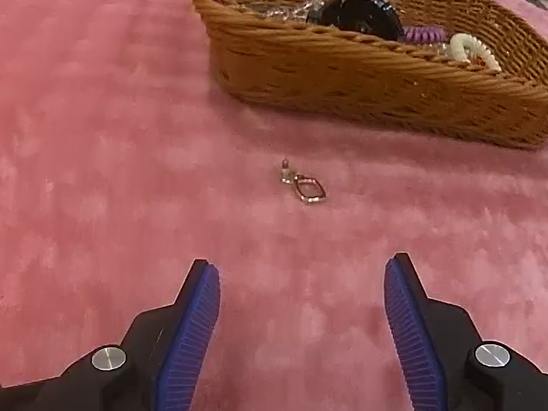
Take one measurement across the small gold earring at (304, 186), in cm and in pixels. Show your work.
True size ≈ 2.7 cm
Edge pixels: (280, 164), (321, 201)
Apparent size = sqrt((321 - 280)^2 + (201 - 164)^2) = 55 px
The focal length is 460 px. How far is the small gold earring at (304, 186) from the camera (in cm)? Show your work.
Distance = focal length * true size / apparent size = 460 * 2.7 / 55 = 22.6 cm
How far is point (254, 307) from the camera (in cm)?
15.9
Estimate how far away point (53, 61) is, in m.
0.236
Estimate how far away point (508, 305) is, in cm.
19.3
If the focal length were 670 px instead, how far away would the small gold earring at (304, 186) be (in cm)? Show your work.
Distance = focal length * true size / apparent size = 670 * 2.7 / 55 = 32.9 cm
